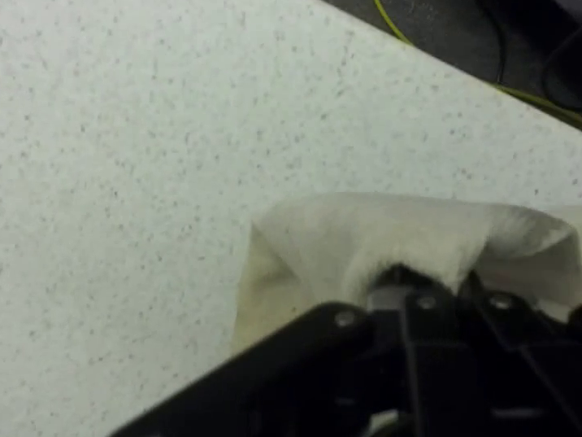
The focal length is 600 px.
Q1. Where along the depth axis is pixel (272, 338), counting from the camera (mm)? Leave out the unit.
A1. 116

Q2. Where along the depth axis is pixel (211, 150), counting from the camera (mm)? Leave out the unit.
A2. 276

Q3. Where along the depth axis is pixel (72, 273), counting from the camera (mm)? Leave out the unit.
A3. 291

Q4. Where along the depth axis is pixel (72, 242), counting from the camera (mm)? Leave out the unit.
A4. 289

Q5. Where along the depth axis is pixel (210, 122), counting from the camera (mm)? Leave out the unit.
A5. 275

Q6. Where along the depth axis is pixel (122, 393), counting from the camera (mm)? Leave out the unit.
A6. 295

